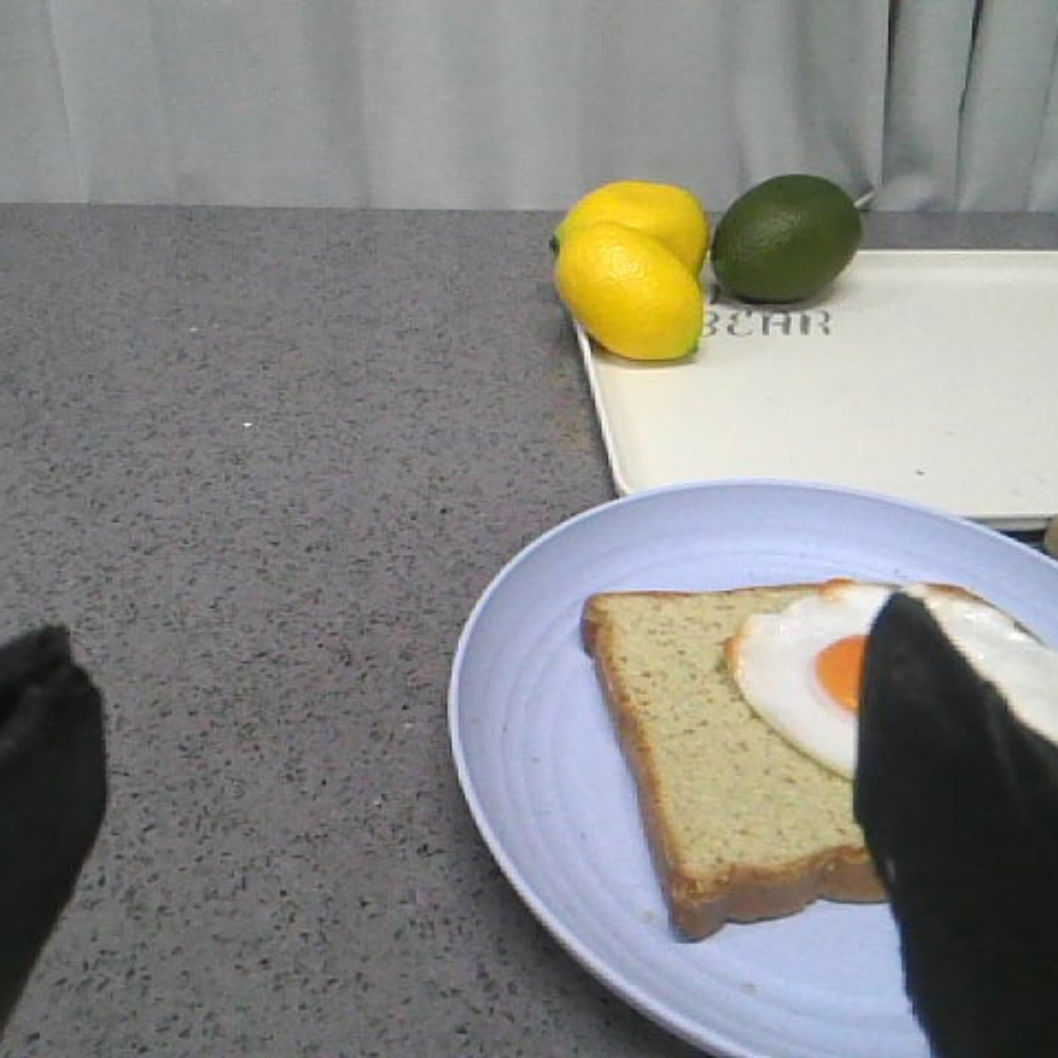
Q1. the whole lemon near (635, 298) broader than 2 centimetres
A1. yes

